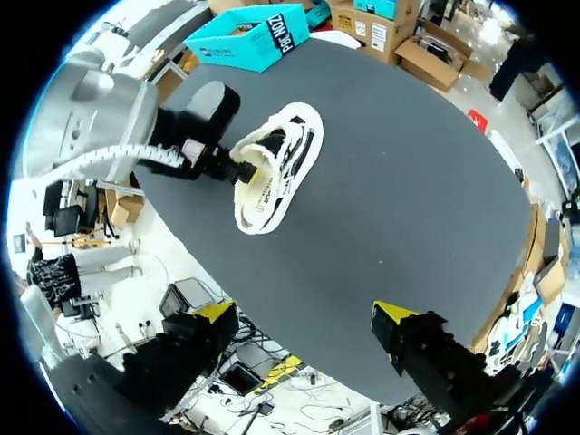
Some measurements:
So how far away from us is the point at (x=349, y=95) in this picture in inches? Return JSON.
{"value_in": 13.1}
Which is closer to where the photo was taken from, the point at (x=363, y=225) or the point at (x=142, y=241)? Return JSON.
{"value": "point at (x=363, y=225)"}
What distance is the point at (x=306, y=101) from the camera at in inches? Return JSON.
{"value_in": 13.7}
